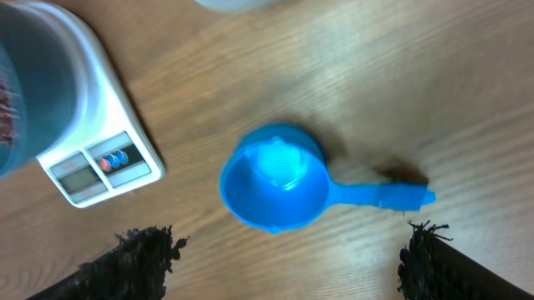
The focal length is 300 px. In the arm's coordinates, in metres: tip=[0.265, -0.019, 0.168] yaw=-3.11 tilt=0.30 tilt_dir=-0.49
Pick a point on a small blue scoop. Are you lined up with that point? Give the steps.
Small blue scoop: at (280, 188)
Going straight down, the gripper lands at: (346, 120)
Error right in the picture ≈ -0.059 m
Error up in the picture ≈ -0.072 m
Picture right, in the arm's axes = (cos(yaw), sin(yaw)) = (cos(-3.11), sin(-3.11)) = (-1.000, -0.032)
Picture up, in the arm's axes = (-sin(yaw), cos(yaw)) = (0.032, -1.000)
Move = error right × picture right + error up × picture up = -0.059 × (-1.000, -0.032) + (-0.072) × (0.032, -1.000) = (0.057, 0.074) m
Target = tip + move = (0.265, -0.019) + (0.057, 0.074) = (0.322, 0.055) m
Distance to move = √(0.057² + 0.074²) = 0.093 m
Lined up (within 0.02 m)? 0.093 ≥ 0.02, so no
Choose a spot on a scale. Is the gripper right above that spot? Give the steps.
Scale: at (101, 162)
Going straight down, the gripper lands at: (346, 120)
Error right in the picture ≈ -0.267 m
Error up in the picture ≈ -0.063 m
Picture right, in the arm's axes = (cos(yaw), sin(yaw)) = (cos(-3.11), sin(-3.11)) = (-1.000, -0.032)
Picture up, in the arm's axes = (-sin(yaw), cos(yaw)) = (0.032, -1.000)
Move = error right × picture right + error up × picture up = -0.267 × (-1.000, -0.032) + (-0.063) × (0.032, -1.000) = (0.265, 0.072) m
Target = tip + move = (0.265, -0.019) + (0.265, 0.072) = (0.530, 0.053) m
Distance to move = √(0.265² + 0.072²) = 0.275 m
Lined up (within 0.02 m)? 0.275 ≥ 0.02, so no
